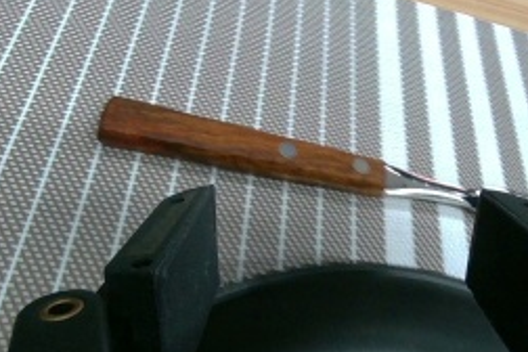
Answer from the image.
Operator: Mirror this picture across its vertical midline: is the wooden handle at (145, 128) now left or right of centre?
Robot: Right.
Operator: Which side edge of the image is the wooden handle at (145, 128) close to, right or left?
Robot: Left.
